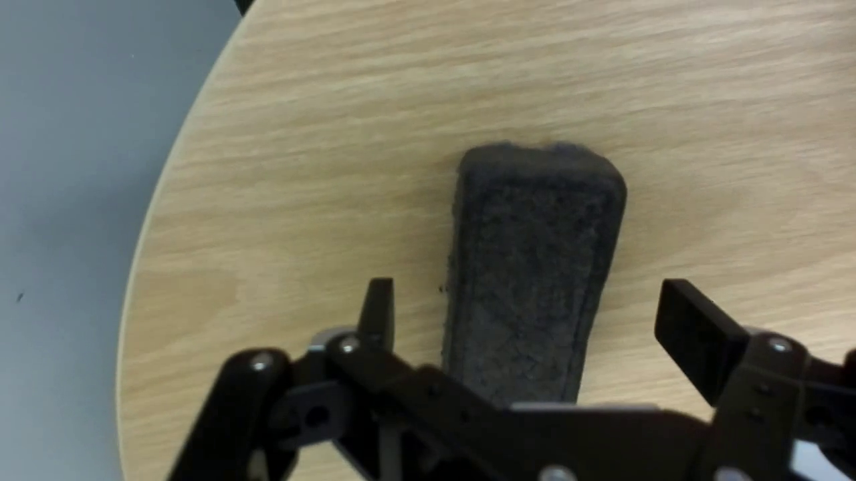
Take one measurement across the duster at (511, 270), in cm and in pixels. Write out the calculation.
Physical size ≈ 5.1 cm
Opposite edges: (448, 262), (604, 284)
Size in pixels = √((604 − 448)² + (284 − 262)²) = 158 px
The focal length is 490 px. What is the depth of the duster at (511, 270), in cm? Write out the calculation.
Distance from the camera = focal length × physical size ÷ size in pixels = 490 × 5.1 ÷ 158 = 15.8 cm
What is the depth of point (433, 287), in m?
0.18
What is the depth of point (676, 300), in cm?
14.7
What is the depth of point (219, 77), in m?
0.15
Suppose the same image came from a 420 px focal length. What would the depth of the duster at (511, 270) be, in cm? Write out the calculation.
Distance from the camera = focal length × physical size ÷ size in pixels = 420 × 5.1 ÷ 158 = 13.6 cm
